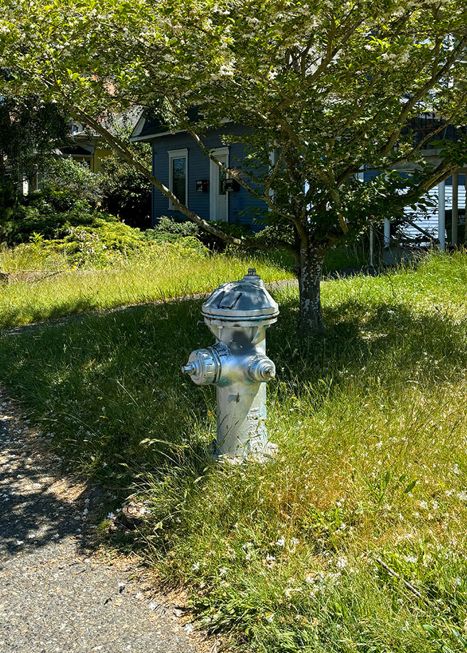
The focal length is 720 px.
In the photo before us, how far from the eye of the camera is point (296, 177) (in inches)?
292

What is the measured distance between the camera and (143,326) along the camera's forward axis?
8022 mm

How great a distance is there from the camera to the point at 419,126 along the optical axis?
14.5m

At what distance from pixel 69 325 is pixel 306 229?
3.05 metres

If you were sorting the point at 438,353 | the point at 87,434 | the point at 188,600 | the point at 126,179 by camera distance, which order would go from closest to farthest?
the point at 188,600 < the point at 87,434 < the point at 438,353 < the point at 126,179

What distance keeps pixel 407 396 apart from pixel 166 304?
5014 millimetres

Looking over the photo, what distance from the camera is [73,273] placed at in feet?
40.7

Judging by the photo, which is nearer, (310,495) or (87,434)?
(310,495)

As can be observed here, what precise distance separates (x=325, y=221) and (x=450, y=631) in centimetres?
471

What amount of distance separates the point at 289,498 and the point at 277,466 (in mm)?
225

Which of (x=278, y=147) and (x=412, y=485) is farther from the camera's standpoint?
(x=278, y=147)

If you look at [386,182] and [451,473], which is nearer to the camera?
[451,473]

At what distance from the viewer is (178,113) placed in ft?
24.4

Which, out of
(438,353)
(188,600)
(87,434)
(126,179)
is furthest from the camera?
(126,179)

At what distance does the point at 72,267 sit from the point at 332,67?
26.4 feet

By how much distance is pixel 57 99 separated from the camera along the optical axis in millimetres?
6495

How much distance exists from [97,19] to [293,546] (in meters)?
4.40

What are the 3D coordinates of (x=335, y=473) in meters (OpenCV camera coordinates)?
(0.53, 0.77, 3.79)

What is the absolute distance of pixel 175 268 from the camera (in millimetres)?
12388

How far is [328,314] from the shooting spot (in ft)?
27.6

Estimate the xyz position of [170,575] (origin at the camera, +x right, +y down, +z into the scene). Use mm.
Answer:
(-300, 1181, 3432)

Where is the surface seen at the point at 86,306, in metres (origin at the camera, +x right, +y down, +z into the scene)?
(-2.05, -0.28, 10.06)

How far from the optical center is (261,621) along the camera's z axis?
9.57 ft
